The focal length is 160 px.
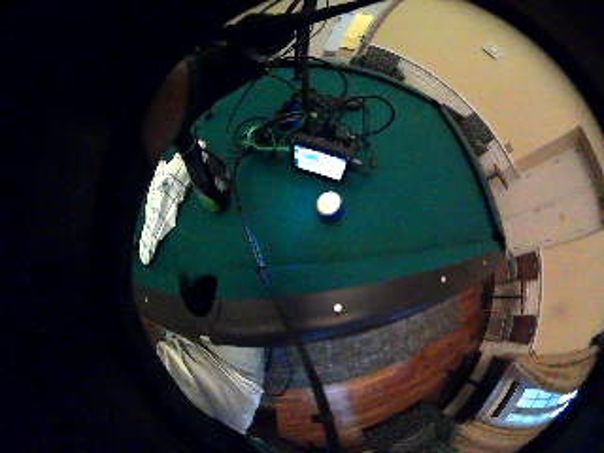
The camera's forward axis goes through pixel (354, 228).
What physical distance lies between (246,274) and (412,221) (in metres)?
0.383

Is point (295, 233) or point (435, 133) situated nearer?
point (295, 233)

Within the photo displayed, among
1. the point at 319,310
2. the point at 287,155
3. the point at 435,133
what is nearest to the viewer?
the point at 319,310

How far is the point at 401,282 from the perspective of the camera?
0.914ft

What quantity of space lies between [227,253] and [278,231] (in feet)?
0.407

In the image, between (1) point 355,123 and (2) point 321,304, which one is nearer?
(2) point 321,304

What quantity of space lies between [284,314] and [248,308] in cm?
6.7

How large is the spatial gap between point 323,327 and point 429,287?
0.740ft

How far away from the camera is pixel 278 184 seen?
31.3cm

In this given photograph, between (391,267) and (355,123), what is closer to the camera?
(391,267)

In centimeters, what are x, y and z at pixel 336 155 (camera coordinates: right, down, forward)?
(-3.1, -13.0, 25.7)

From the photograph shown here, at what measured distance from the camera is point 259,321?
0.197 metres

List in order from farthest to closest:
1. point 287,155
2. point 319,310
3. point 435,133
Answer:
1. point 435,133
2. point 287,155
3. point 319,310

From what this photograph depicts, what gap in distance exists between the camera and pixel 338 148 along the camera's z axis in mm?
250

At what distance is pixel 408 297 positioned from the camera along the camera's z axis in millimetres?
271

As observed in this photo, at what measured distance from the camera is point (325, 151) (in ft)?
0.830

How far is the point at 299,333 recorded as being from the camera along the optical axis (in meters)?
0.209

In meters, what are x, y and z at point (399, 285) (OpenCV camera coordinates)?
(0.086, 0.110, 0.276)

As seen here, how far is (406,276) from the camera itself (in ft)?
0.932

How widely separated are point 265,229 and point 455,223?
0.527 m

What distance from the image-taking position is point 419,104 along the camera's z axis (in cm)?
68.5

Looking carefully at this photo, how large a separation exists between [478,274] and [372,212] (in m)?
0.369

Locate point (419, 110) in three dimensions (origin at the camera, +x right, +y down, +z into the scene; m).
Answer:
(0.369, -0.662, 0.645)
